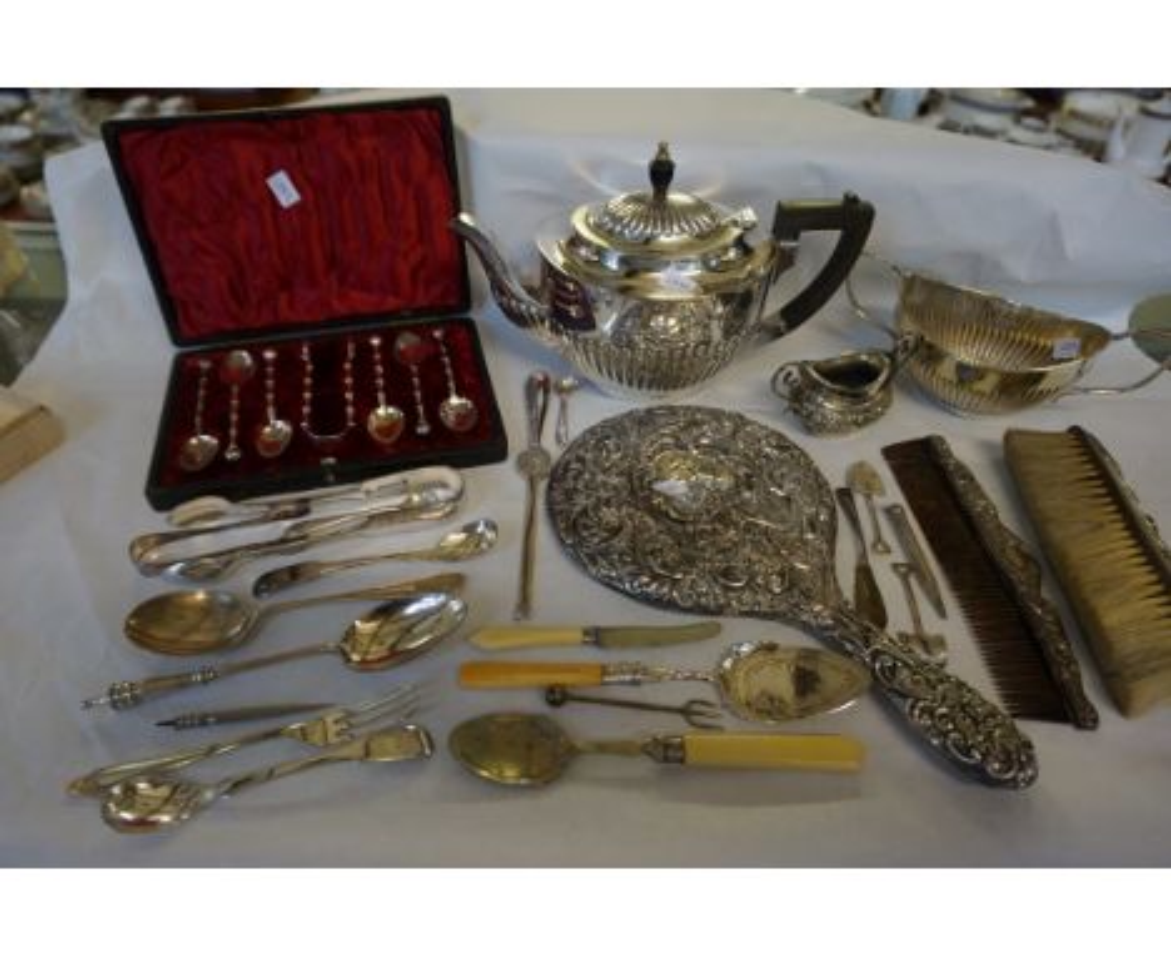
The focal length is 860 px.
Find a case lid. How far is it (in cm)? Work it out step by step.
Position in the image: (294, 216)
Opposite edges: (131, 216), (451, 216)
Span in the image = 451 − 131 = 320 px
Real span ≈ 22.6 cm
Depth = focal length × real span ÷ span in the image = 860 × 22.6 ÷ 320 = 60.7 cm
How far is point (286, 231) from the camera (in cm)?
61.8
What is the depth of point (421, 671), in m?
0.426
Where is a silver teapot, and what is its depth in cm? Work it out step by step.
Position in the image: (666, 284)
Opposite edges: (501, 304), (861, 249)
Span in the image = √((861 − 501)² + (304 − 249)²) = 364 px
Real span ≈ 21.1 cm
Depth = focal length × real span ÷ span in the image = 860 × 21.1 ÷ 364 = 49.9 cm
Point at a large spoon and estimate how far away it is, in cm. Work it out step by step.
Position in the image: (554, 749)
Opposite edges: (449, 744), (859, 754)
Span in the image = √((859 − 449)² + (754 − 744)²) = 410 px
Real span ≈ 18.4 cm
Depth = focal length × real span ÷ span in the image = 860 × 18.4 ÷ 410 = 38.6 cm
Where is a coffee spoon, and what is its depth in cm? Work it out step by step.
Position in the image: (354, 646)
Opposite edges: (83, 706), (464, 616)
Span in the image = √((464 − 83)² + (706 − 616)²) = 391 px
Real span ≈ 19.6 cm
Depth = focal length × real span ÷ span in the image = 860 × 19.6 ÷ 391 = 43.1 cm
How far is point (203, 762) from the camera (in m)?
0.388
